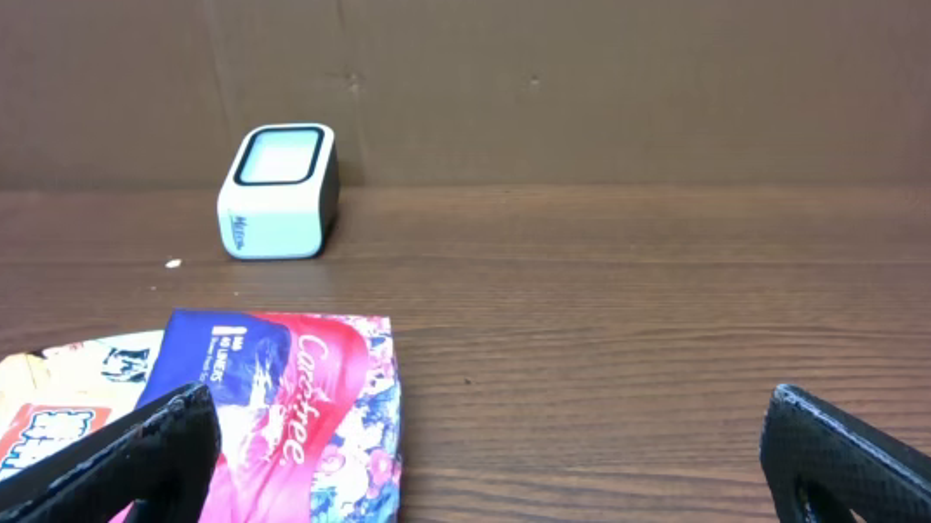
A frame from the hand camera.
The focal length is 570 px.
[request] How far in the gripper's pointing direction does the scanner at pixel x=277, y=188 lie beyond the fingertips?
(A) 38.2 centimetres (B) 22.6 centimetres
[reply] A
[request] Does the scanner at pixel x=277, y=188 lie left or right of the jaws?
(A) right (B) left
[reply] B
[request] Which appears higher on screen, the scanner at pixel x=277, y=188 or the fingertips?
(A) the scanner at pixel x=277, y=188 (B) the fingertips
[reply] A
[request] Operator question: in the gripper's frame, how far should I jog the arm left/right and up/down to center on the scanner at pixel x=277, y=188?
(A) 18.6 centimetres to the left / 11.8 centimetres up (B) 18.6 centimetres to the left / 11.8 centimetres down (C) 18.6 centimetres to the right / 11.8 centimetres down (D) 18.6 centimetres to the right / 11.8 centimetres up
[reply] B
